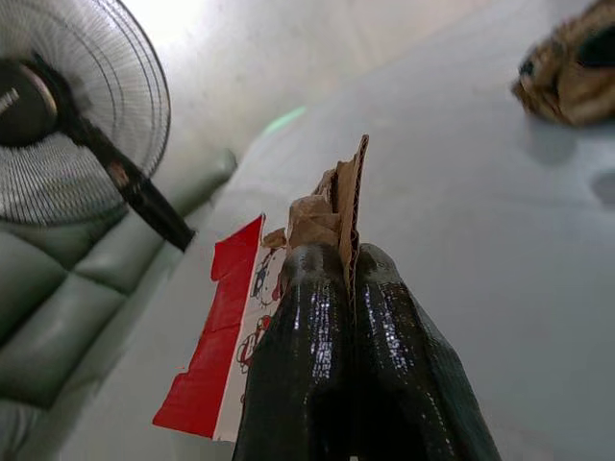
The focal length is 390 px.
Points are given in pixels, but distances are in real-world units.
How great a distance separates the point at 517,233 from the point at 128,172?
70.5 centimetres

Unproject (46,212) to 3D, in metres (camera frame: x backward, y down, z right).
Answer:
(-0.673, -0.031, -0.455)

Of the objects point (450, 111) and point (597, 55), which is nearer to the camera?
point (597, 55)

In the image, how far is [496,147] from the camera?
0.238 m

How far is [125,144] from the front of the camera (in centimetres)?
71.2

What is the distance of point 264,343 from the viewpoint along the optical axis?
0.218ft

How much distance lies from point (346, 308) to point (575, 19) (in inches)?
10.42

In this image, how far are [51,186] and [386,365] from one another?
77.1cm

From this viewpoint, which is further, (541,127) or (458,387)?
(541,127)

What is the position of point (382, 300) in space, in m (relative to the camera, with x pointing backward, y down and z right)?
(-0.068, 0.012, 0.013)

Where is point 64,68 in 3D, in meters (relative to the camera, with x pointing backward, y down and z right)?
(-0.619, -0.258, -0.390)

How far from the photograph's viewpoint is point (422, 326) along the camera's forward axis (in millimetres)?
67

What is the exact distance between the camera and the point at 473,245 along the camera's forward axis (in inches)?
7.14

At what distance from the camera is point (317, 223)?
11.1 cm

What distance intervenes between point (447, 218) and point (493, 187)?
30mm

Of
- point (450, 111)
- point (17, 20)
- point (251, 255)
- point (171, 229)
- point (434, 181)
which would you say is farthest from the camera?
point (171, 229)

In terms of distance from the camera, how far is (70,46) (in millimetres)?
599

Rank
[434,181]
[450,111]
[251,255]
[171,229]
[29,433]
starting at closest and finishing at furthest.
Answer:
[251,255]
[434,181]
[450,111]
[171,229]
[29,433]

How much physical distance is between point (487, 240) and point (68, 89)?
2.289 ft

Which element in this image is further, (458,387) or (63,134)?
(63,134)

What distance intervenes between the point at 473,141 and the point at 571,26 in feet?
0.270

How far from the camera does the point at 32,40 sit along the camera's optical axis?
0.573 meters

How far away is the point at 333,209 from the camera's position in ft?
0.403
